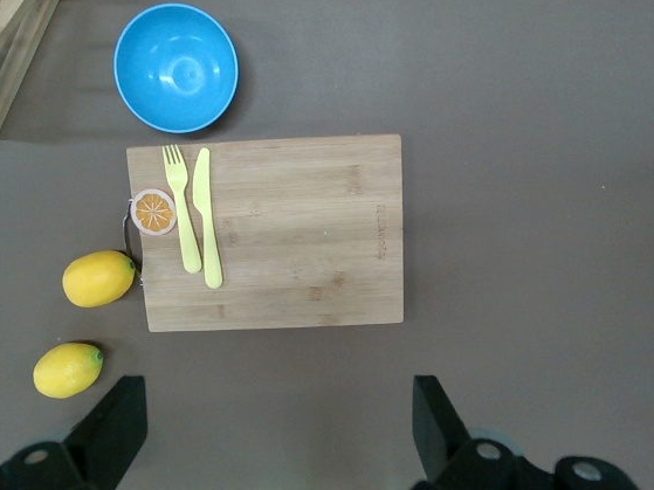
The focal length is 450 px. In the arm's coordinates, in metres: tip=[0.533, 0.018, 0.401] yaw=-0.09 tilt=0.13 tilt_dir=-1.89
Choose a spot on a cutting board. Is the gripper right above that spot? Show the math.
Cutting board: at (309, 208)
Spot straight below the gripper: (310, 195)
Gap right in the picture ≈ -0.002 m
Gap up in the picture ≈ -0.016 m
Picture right, in the arm's axes = (cos(yaw), sin(yaw)) = (cos(-0.09), sin(-0.09)) = (0.996, -0.090)
Picture up, in the arm's axes = (-sin(yaw), cos(yaw)) = (0.090, 0.996)
Move = gap right × picture right + gap up × picture up = -0.002 × (0.996, -0.090) + (-0.016) × (0.090, 0.996) = (-0.003, -0.016) m
Goal = tip + move = (0.533, 0.018) + (-0.003, -0.016) = (0.530, 0.002) m
Length of the move = √((-0.003)² + (-0.016)²) = 0.016 m
Lined up (within 0.02 m)? 0.016 < 0.02, so yes
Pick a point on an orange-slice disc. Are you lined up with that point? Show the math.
Orange-slice disc: at (153, 208)
Spot straight below the gripper: (310, 195)
Gap right in the picture ≈ -0.192 m
Gap up in the picture ≈ -0.013 m
Picture right, in the arm's axes = (cos(yaw), sin(yaw)) = (cos(-0.09), sin(-0.09)) = (0.996, -0.090)
Picture up, in the arm's axes = (-sin(yaw), cos(yaw)) = (0.090, 0.996)
Move = gap right × picture right + gap up × picture up = -0.192 × (0.996, -0.090) + (-0.013) × (0.090, 0.996) = (-0.192, 0.004) m
Goal = tip + move = (0.533, 0.018) + (-0.192, 0.004) = (0.341, 0.022) m
Length of the move = √((-0.192)² + 0.004²) = 0.192 m
Lined up (within 0.02 m)? 0.192 ≥ 0.02, so no
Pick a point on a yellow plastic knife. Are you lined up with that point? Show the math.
Yellow plastic knife: at (202, 188)
Spot straight below the gripper: (310, 195)
Gap right in the picture ≈ -0.129 m
Gap up in the picture ≈ 0.010 m
Picture right, in the arm's axes = (cos(yaw), sin(yaw)) = (cos(-0.09), sin(-0.09)) = (0.996, -0.090)
Picture up, in the arm's axes = (-sin(yaw), cos(yaw)) = (0.090, 0.996)
Move = gap right × picture right + gap up × picture up = -0.129 × (0.996, -0.090) + 0.010 × (0.090, 0.996) = (-0.128, 0.022) m
Goal = tip + move = (0.533, 0.018) + (-0.128, 0.022) = (0.405, 0.040) m
Length of the move = √((-0.128)² + 0.022²) = 0.130 m
Lined up (within 0.02 m)? 0.130 ≥ 0.02, so no
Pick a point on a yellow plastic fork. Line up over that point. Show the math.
Yellow plastic fork: at (177, 173)
Spot straight below the gripper: (310, 195)
Gap right in the picture ≈ -0.159 m
Gap up in the picture ≈ 0.030 m
Picture right, in the arm's axes = (cos(yaw), sin(yaw)) = (cos(-0.09), sin(-0.09)) = (0.996, -0.090)
Picture up, in the arm's axes = (-sin(yaw), cos(yaw)) = (0.090, 0.996)
Move = gap right × picture right + gap up × picture up = -0.159 × (0.996, -0.090) + 0.030 × (0.090, 0.996) = (-0.156, 0.044) m
Goal = tip + move = (0.533, 0.018) + (-0.156, 0.044) = (0.377, 0.062) m
Length of the move = √((-0.156)² + 0.044²) = 0.162 m
Lined up before moving (within 0.02 m)? 0.162 ≥ 0.02, so no
